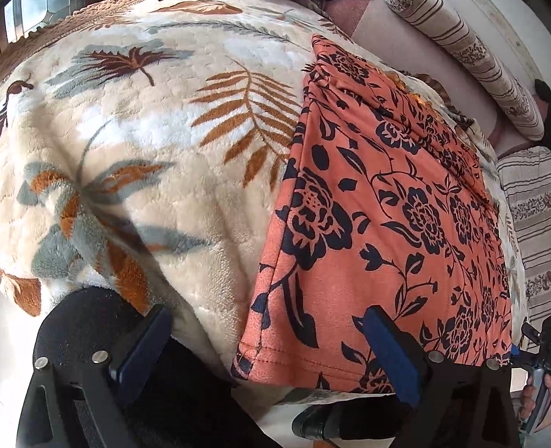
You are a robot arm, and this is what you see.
Work out whether the spot at pixel (x=272, y=250) or the spot at pixel (x=324, y=427) is the more distant one.
The spot at pixel (x=324, y=427).
Please report how much more distance separates the camera from the spot at pixel (x=411, y=193) than from the spot at pixel (x=198, y=339). Use centimeters.
10.0 cm.
Give me the depth of the spot at pixel (x=140, y=284). Use centimeters.
10.4 cm.
Please tell me the depth of the spot at pixel (x=117, y=83) as seen from the camera. Use centimeters.
14.3 cm.
does the camera sit more than 10 cm from the spot at pixel (x=127, y=60)
(Y/N)
Y.
